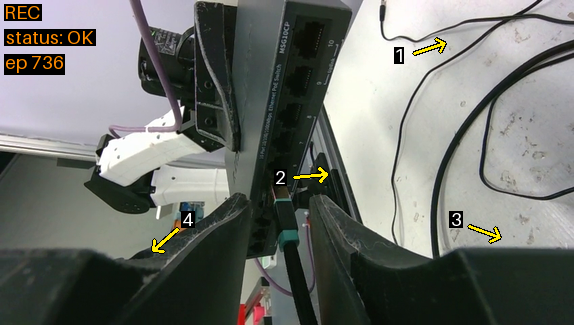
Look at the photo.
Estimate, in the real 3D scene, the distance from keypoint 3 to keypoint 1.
23.7 cm
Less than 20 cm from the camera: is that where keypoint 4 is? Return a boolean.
True
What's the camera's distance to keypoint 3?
26.6 cm
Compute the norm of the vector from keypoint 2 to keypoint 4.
54.3 cm
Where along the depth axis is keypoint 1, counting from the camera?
36.0 cm
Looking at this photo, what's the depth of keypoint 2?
60.6 cm
